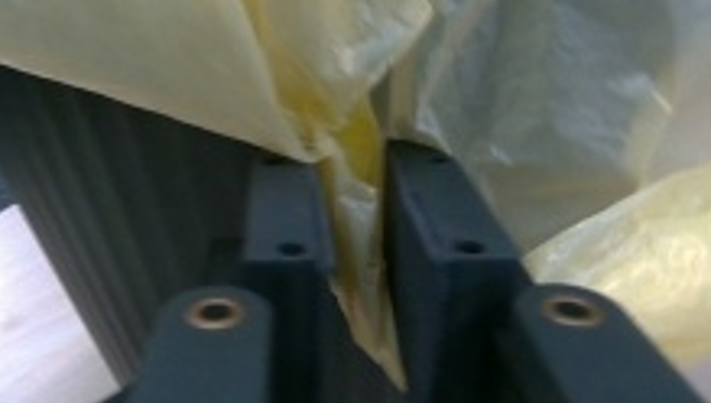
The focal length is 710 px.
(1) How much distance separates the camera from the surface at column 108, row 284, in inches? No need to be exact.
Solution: 8
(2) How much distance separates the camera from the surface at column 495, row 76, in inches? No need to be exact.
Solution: 5
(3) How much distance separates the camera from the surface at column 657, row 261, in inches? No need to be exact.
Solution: 6
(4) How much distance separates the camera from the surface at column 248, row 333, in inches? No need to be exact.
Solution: 3
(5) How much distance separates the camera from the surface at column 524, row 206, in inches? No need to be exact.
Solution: 5
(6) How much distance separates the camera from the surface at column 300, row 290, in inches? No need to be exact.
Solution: 3
